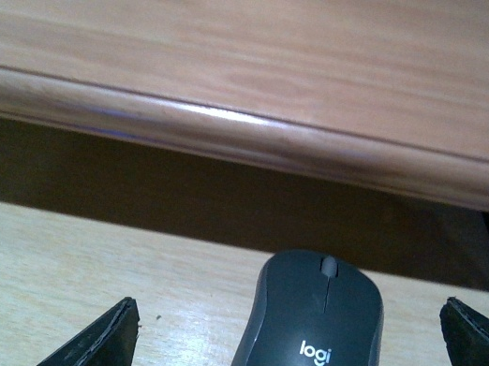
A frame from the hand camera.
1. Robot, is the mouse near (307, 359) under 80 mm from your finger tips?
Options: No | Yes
Yes
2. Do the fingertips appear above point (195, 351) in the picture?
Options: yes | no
yes
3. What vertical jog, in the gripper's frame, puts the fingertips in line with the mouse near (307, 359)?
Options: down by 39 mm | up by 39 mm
down by 39 mm
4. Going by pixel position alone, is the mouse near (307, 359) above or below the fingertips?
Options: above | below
below
